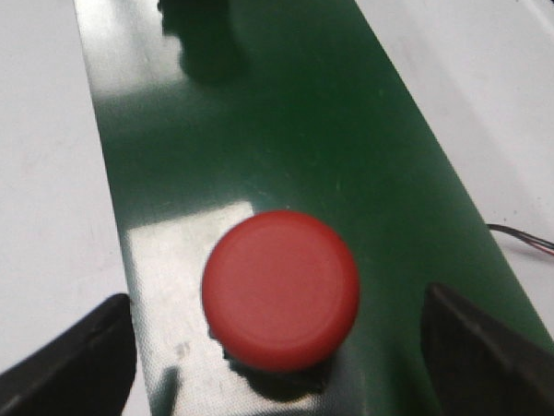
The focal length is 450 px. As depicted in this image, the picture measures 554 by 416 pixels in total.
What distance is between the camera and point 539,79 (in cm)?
31.2

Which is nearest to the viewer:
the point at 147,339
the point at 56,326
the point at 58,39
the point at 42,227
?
the point at 147,339

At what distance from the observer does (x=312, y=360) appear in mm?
103

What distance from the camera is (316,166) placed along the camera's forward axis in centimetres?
19.9

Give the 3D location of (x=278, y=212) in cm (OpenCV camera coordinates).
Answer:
(0.0, 0.1, 11.9)

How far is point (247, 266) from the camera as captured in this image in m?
0.110

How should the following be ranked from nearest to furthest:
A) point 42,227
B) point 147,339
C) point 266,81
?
point 147,339, point 266,81, point 42,227

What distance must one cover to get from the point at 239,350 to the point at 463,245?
0.116m

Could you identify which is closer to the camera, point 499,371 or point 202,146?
point 499,371

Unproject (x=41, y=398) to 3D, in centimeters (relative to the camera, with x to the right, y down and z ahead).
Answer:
(-3.7, 3.0, 7.2)

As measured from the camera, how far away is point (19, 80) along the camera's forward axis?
0.310 meters

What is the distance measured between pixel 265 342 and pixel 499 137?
0.250m

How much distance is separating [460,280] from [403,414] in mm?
54

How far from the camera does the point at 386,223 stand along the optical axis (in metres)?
0.187

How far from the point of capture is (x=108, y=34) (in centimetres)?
23.4

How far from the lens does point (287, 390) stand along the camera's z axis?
0.528 feet

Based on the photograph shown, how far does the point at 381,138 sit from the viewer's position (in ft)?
0.673

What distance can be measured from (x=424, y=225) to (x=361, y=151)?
0.139 ft

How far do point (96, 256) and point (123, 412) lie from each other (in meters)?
0.084

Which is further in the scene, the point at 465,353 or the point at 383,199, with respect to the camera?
the point at 383,199

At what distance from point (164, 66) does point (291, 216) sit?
0.142m

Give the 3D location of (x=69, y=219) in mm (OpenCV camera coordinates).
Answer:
(-121, 7, 266)
